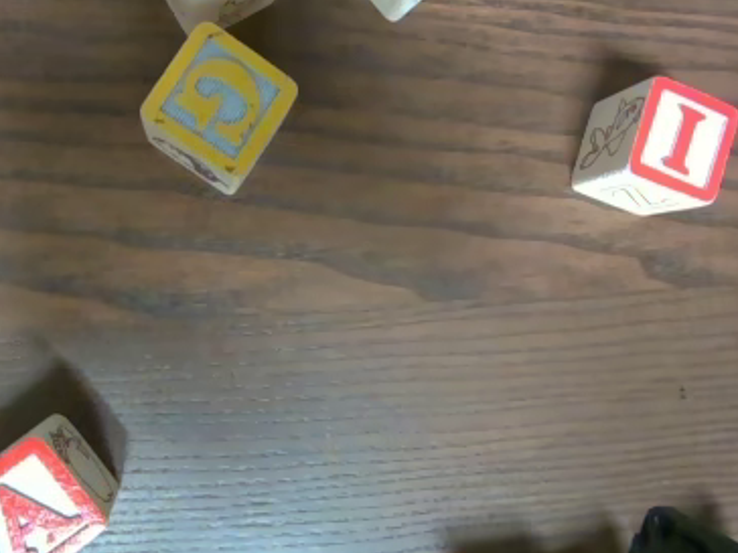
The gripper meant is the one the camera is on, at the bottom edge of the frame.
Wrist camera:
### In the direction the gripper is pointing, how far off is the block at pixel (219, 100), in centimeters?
Around 10.2cm.

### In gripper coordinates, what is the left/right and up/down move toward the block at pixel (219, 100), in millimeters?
22mm left; 47mm up.

